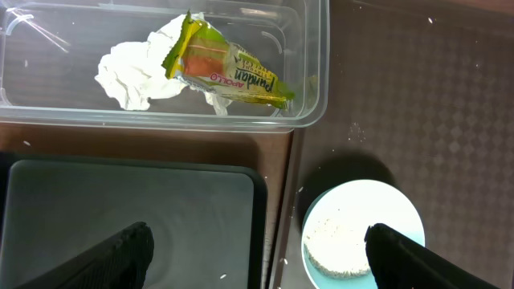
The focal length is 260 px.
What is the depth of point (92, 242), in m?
0.266
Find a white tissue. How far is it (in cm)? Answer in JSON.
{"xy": [132, 80], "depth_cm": 24.4}
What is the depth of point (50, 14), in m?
0.275
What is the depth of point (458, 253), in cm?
30.0
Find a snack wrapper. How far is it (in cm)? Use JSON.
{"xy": [207, 61], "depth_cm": 22.4}
